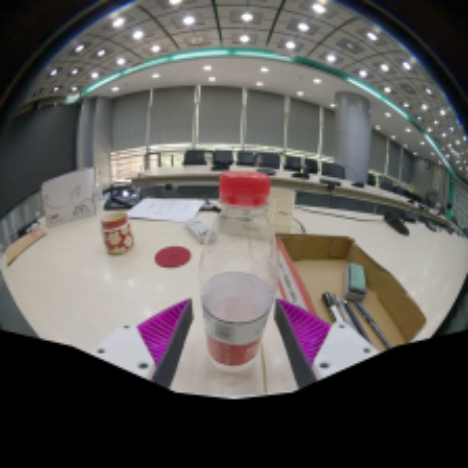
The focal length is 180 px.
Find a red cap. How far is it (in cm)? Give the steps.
Pixel: (237, 189)
Opposite edges: (244, 172), (244, 205)
Apparent size = 205 - 172 = 33 px
Real size: about 2.0 cm
Depth = focal length * real size / apparent size = 180 * 2.0 / 33 = 10.9 cm
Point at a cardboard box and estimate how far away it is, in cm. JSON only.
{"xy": [310, 266], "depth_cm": 40.7}
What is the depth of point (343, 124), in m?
3.118
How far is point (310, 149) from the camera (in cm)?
503.0
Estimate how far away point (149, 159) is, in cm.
441.6
